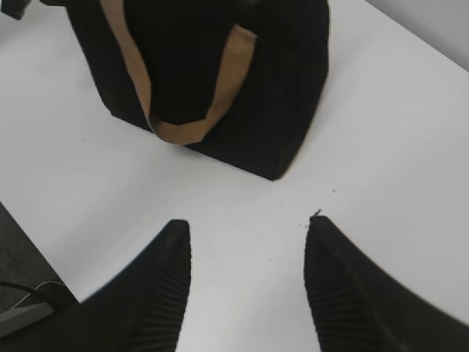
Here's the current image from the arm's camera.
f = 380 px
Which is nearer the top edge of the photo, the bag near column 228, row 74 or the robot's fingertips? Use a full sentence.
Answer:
The bag near column 228, row 74 is closer to the top edge than the robot's fingertips.
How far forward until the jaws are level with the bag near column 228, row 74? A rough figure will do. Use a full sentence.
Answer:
Projected onto the approach axis, the distance from the fingertips to the bag near column 228, row 74 comes to 28cm.
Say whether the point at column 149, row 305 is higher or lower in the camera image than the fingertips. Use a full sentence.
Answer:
The point at column 149, row 305 is lower in the camera image.
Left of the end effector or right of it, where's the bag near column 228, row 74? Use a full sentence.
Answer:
Relative to my fingers, the bag near column 228, row 74 is on my left.
